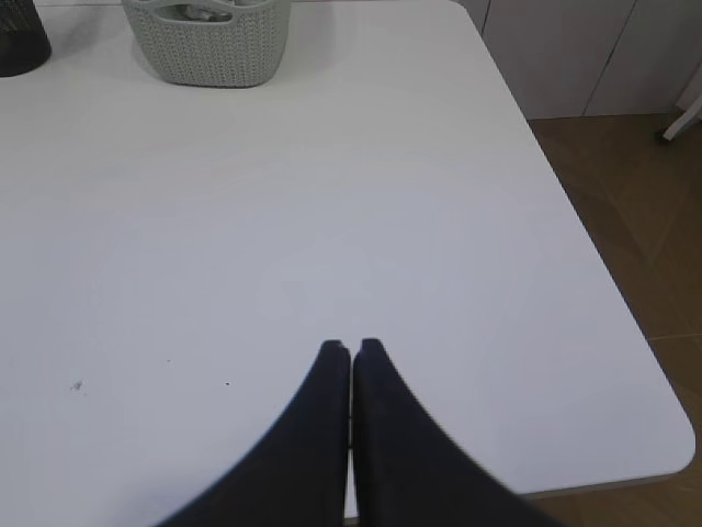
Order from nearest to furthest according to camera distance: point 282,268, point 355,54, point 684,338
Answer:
point 282,268 → point 355,54 → point 684,338

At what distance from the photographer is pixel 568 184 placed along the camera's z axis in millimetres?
1479

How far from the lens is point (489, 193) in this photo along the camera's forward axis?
0.470 metres

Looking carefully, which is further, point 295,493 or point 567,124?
point 567,124

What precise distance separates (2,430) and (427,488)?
347 mm

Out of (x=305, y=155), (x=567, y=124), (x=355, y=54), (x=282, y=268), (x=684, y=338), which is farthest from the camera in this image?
(x=567, y=124)

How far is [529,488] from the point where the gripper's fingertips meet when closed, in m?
0.249

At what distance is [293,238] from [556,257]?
0.684 feet

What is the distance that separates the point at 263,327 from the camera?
1.229 feet

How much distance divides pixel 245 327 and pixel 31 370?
0.445ft

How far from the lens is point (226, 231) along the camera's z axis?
16.90 inches

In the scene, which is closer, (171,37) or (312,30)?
(171,37)

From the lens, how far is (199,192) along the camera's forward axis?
17.95 inches

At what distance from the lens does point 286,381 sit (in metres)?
0.351

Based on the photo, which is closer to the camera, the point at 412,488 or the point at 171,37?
the point at 412,488

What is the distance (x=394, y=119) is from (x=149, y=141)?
0.762 feet

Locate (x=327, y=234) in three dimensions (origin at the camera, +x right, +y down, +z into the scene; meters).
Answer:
(-0.021, -0.006, 0.432)

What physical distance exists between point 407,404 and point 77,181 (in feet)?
1.470

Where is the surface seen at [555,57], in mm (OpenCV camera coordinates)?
(559, -509, 1499)

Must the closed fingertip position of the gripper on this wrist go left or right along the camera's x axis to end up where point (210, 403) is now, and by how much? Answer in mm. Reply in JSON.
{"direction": "left", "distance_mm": 89}

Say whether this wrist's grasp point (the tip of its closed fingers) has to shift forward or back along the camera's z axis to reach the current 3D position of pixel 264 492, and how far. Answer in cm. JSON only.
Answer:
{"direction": "back", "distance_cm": 5.6}

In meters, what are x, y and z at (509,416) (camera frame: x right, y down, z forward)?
(0.099, 0.110, 0.342)

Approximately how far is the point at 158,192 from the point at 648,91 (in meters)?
1.628

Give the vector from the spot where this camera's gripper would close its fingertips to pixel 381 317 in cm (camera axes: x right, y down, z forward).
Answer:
(2.1, 2.9, 26.3)

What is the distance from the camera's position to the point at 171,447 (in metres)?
0.321

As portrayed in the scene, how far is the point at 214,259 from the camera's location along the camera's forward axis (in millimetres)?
410

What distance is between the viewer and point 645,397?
1.164ft
